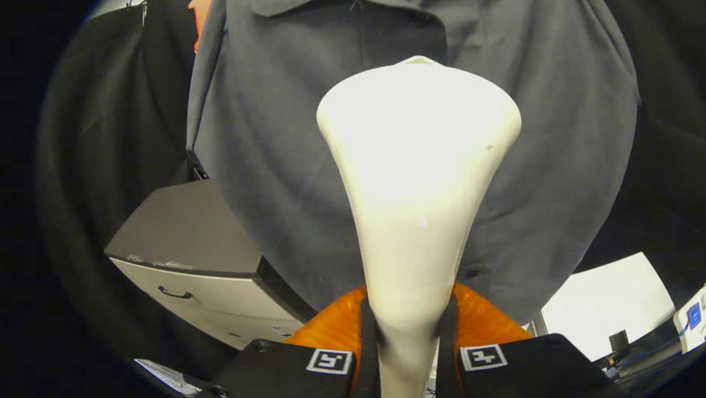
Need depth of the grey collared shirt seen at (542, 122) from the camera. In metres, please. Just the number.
0.164
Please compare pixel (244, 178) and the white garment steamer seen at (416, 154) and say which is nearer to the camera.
white garment steamer seen at (416, 154)
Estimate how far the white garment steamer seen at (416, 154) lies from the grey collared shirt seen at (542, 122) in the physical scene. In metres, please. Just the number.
0.159
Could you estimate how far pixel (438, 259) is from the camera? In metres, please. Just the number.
0.105
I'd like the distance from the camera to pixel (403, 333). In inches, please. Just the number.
4.2
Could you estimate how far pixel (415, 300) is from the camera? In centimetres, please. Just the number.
10.5
